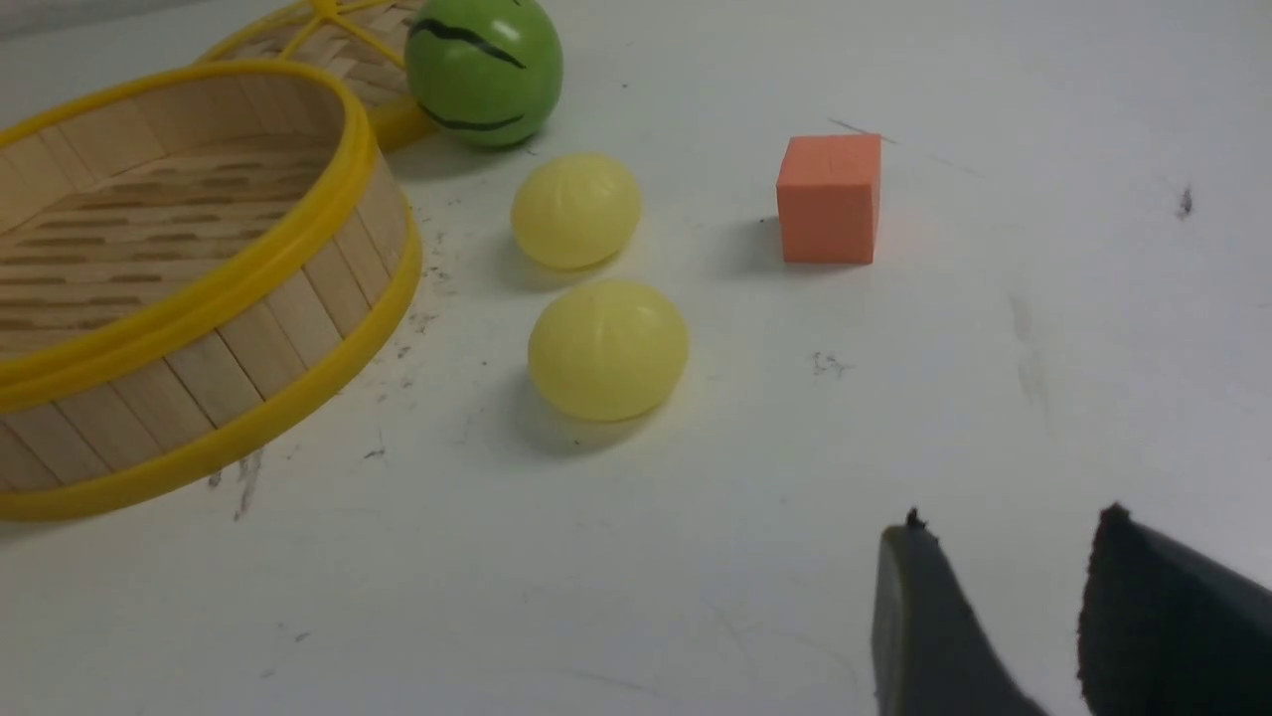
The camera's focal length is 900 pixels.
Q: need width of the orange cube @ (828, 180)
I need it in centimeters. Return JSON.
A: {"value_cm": 3.5}
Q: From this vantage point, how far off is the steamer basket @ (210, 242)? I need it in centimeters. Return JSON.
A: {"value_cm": 38.6}
